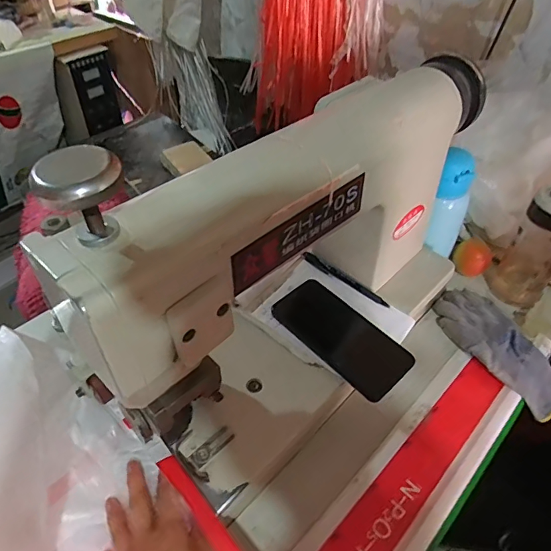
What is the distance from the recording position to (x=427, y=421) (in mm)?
518

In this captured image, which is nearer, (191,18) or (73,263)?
(73,263)

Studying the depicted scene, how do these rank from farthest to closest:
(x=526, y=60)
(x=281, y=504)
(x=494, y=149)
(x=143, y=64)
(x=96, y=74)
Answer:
(x=143, y=64)
(x=96, y=74)
(x=526, y=60)
(x=494, y=149)
(x=281, y=504)

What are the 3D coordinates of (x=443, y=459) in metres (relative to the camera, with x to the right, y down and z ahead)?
(0.184, 0.201, 0.496)

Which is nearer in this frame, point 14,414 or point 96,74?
point 14,414

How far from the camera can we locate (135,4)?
138.5cm

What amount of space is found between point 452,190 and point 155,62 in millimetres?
1294

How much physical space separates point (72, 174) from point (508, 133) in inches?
27.54

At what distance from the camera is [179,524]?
1.215 ft

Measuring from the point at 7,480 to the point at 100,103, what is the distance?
1.49m

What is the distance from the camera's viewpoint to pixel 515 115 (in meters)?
0.75

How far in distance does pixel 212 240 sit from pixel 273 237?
6.5cm

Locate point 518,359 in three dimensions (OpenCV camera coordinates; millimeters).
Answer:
(301, 104, 562)

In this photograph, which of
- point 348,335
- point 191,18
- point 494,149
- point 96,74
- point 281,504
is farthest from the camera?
point 96,74

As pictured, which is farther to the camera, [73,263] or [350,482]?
[350,482]

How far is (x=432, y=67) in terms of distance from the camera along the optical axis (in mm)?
522

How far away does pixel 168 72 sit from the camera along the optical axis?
5.017 ft

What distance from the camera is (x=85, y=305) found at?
269 mm

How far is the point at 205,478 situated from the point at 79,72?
141.8cm

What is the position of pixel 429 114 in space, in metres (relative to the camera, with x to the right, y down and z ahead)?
(0.180, -0.188, 0.529)

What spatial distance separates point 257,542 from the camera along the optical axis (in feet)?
1.43

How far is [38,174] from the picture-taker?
0.26 meters

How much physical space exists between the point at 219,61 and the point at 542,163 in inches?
38.11
